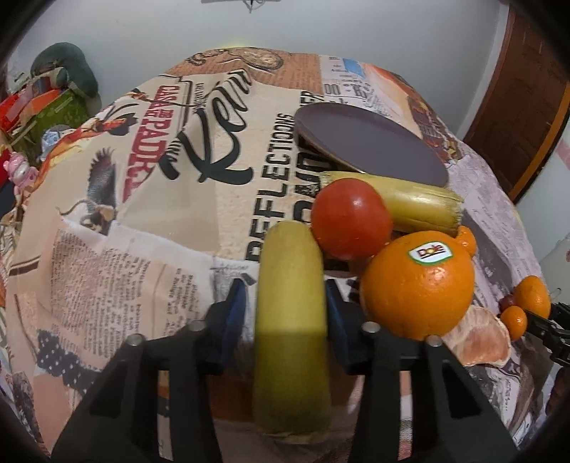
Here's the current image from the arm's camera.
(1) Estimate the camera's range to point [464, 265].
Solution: ~8 cm.
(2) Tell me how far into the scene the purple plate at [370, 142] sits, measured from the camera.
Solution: ~24 cm.
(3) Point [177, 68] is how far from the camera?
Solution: ~32 cm.
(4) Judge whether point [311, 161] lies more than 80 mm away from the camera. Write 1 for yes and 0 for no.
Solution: 1
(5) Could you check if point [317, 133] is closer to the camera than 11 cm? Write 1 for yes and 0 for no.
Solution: 0
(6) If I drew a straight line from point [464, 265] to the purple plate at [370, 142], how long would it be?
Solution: ~20 cm.
